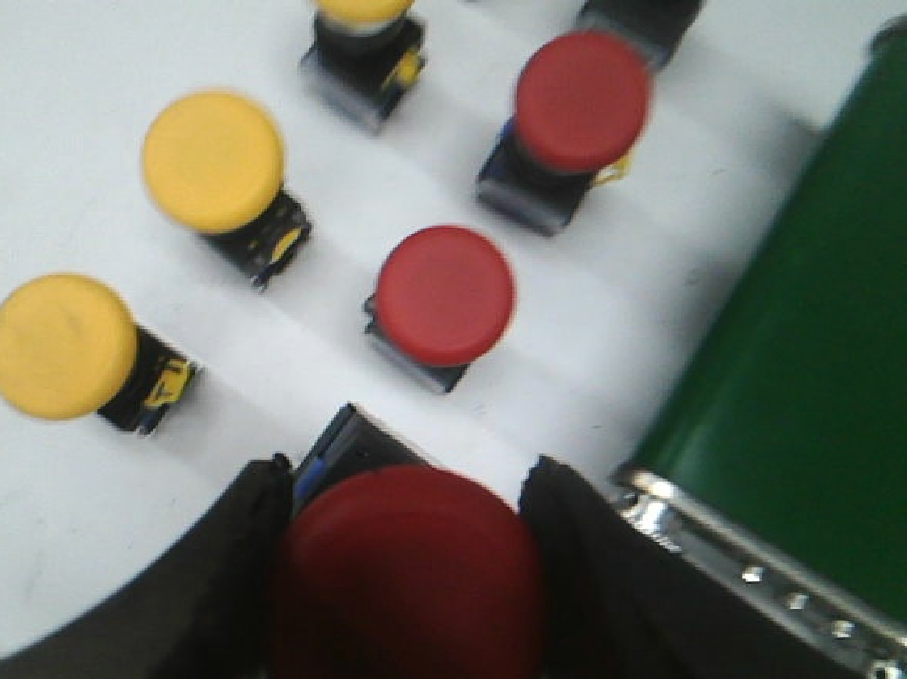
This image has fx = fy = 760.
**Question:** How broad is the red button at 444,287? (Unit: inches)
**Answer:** 1.5 in

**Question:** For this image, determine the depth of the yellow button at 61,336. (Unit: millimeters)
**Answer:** 200 mm

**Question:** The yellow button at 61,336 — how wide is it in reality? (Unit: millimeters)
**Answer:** 37 mm

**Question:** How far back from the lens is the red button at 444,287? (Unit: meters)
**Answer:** 0.205 m

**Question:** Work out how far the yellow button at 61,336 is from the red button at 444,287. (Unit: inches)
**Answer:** 4.0 in

